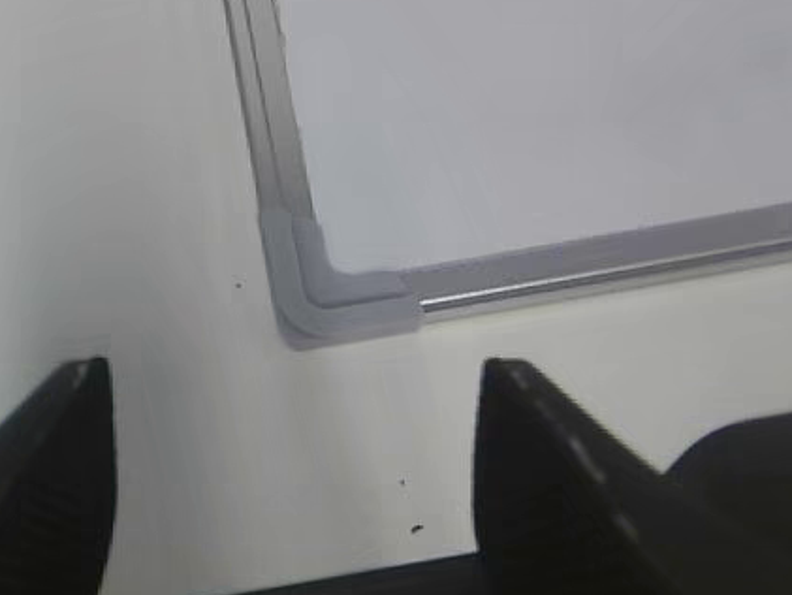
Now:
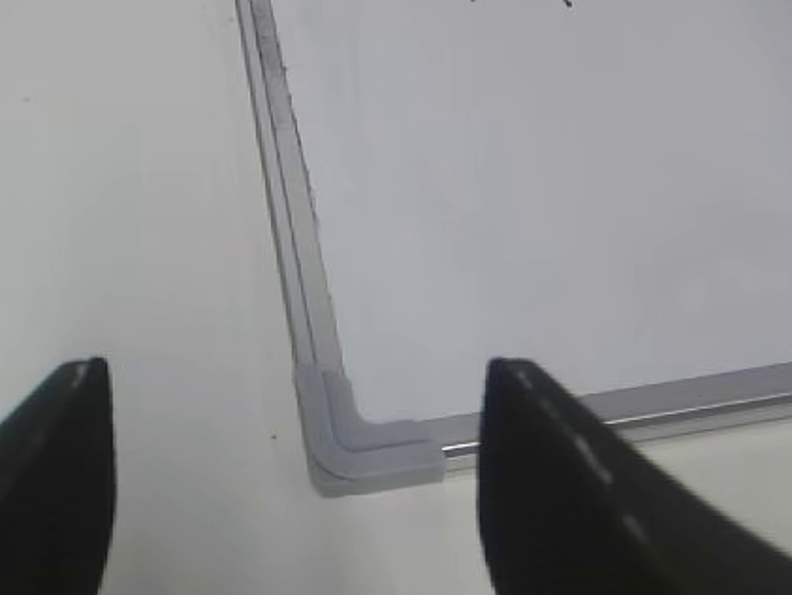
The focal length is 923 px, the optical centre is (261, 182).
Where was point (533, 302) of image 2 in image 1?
[523, 134]
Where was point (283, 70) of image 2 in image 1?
out of view
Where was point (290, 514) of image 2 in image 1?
[258, 371]
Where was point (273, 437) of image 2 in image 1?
[238, 289]
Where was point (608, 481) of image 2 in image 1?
on the gripper
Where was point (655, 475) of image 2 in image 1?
on the gripper
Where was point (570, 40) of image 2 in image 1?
out of view
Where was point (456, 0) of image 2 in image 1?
out of view
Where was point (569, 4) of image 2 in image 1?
out of view
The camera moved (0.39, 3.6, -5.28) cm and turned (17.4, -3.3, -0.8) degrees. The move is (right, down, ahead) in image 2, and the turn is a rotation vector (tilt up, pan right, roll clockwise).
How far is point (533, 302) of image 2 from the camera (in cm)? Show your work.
Match in image 1: (523, 134)
Lens distortion: small
With the camera's turn undone = (523, 134) rotated by (-17.4, 3.3, 0.8) degrees = (590, 426)
Shift in y = 426 - 302 = 124 px
Pixels from centre = 426 - 182 = 244 px
Depth = (focal length × move down - pixels from centre × move ahead) / shift = (923 × 3.6 - 244 × (-5.28)) / 124 = (3322.8 - (-1288.32)) / 124 = 4611.12 / 124 = 37.2 cm
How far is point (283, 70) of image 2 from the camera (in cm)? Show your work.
Match in image 1: out of view, so can't triangulate
Estimated depth ≈ 46.7 cm
